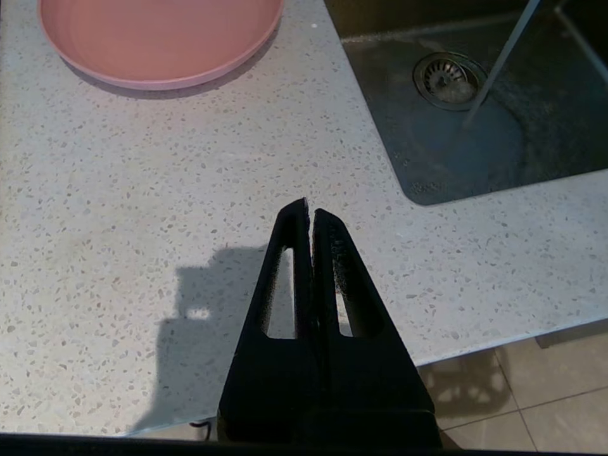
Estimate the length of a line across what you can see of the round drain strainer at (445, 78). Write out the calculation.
True span ≈ 10.2 cm
Edge pixels: (417, 63), (476, 95)
Span in the image = √((476 - 417)² + (95 - 63)²) = 67 px
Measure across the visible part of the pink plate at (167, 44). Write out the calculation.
True span ≈ 15.9 cm
Edge pixels: (52, 44), (262, 44)
Span in the image = 262 - 52 = 210 px
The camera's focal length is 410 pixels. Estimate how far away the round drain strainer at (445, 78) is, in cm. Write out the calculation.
Distance from the camera = focal length · true span / span in the image = 410 · 10.2 / 67 = 62.4 cm
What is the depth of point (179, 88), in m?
0.31
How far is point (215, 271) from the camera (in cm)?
26.9
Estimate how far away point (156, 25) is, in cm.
36.0
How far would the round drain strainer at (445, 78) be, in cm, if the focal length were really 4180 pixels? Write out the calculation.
Distance from the camera = focal length · true span / span in the image = 4180 · 10.2 / 67 = 636.4 cm
